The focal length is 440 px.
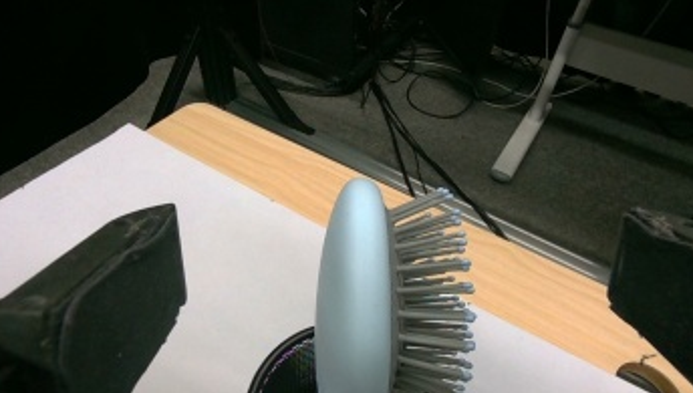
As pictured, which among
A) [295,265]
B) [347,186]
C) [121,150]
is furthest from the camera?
[121,150]

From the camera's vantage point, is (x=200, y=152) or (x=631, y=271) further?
(x=200, y=152)

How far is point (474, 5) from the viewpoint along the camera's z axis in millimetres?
1479

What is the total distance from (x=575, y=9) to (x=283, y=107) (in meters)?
0.99

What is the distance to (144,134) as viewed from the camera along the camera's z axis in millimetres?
472

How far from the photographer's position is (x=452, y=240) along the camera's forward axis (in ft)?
0.36

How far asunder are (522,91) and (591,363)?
160.0cm

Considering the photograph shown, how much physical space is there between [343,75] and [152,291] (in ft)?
5.30

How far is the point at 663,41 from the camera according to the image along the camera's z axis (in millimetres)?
1370

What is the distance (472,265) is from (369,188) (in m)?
0.31

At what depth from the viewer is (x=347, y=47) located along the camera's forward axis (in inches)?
61.40

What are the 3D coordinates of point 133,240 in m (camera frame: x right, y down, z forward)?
(-0.034, 0.007, 0.072)

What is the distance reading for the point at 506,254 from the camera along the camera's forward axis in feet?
1.35

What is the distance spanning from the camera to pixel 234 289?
351mm

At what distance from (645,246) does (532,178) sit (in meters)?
1.44

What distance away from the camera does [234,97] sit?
1586 millimetres

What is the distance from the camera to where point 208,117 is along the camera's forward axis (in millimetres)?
533

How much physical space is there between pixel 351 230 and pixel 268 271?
0.27m

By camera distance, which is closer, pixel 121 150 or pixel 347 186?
pixel 347 186

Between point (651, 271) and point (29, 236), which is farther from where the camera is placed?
point (29, 236)

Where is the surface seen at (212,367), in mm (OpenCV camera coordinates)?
(-93, 119, 307)

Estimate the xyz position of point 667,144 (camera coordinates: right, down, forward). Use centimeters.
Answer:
(117.1, -19.1, 155.8)

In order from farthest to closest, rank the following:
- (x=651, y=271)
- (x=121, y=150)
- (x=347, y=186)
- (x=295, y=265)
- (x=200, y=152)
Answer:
1. (x=200, y=152)
2. (x=121, y=150)
3. (x=295, y=265)
4. (x=347, y=186)
5. (x=651, y=271)
